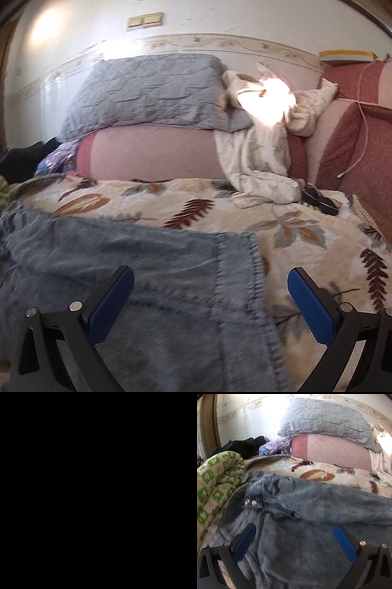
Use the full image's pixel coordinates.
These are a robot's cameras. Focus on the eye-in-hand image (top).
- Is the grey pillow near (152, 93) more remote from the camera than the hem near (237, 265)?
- yes
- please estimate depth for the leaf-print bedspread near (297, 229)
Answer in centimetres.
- roughly 32.7 centimetres
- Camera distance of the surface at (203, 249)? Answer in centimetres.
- roughly 27.7 centimetres
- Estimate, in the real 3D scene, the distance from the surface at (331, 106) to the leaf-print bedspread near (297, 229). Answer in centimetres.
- roughly 52.1 centimetres
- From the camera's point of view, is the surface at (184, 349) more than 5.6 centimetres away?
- yes
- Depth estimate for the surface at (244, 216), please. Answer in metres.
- roughly 0.374 metres
